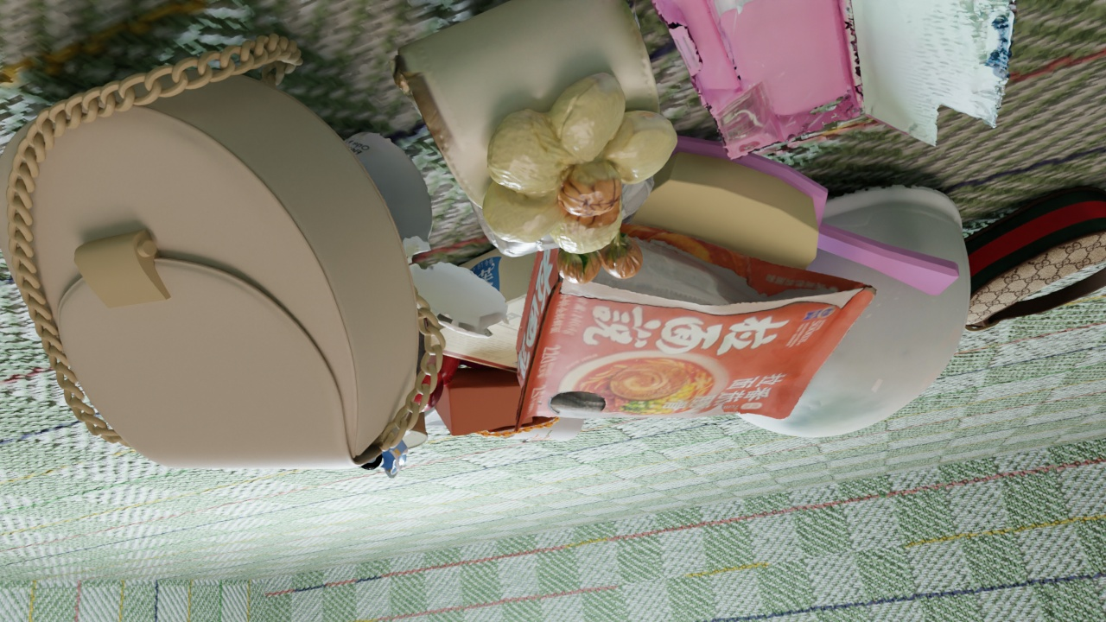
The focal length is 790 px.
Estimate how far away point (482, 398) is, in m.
0.79
